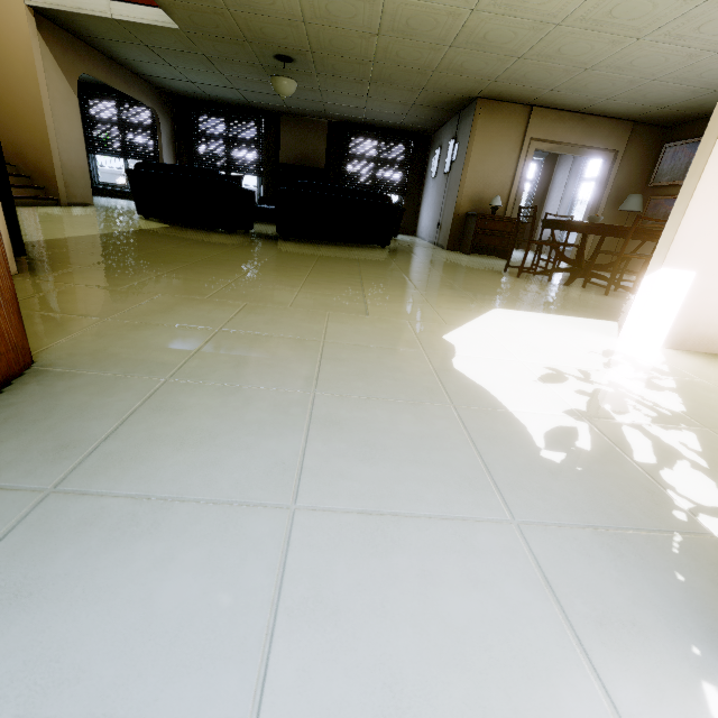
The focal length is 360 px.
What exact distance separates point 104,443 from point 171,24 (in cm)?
738

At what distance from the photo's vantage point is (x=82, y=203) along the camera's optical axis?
6961mm

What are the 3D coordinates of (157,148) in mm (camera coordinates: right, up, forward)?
(-5785, 6042, 10312)

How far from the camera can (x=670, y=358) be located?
2.19m

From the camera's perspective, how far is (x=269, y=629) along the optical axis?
1.82ft

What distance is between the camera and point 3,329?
1064mm

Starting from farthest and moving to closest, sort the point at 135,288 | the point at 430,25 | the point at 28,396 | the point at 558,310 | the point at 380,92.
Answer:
the point at 380,92 > the point at 430,25 > the point at 558,310 > the point at 135,288 > the point at 28,396

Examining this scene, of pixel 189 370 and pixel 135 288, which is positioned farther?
pixel 135 288

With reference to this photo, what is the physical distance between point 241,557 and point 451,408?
33.1 inches

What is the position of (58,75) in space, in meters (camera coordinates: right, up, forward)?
(-5.12, 4.83, 6.12)

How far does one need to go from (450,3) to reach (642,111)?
479 centimetres

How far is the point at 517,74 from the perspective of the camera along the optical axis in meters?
5.57

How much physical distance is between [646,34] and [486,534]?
237 inches

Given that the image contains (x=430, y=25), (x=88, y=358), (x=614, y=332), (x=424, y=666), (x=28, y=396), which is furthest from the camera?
(x=430, y=25)

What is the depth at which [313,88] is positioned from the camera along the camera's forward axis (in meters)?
7.53

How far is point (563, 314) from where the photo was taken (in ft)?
9.86

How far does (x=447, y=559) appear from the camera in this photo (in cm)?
71

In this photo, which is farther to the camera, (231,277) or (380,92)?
(380,92)

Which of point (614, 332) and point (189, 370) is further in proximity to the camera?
point (614, 332)

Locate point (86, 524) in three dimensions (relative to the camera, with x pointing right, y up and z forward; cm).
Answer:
(-52, -31, 68)

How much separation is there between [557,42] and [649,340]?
174 inches

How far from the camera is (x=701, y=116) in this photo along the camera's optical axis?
20.6 feet

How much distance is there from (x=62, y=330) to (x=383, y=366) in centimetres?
135
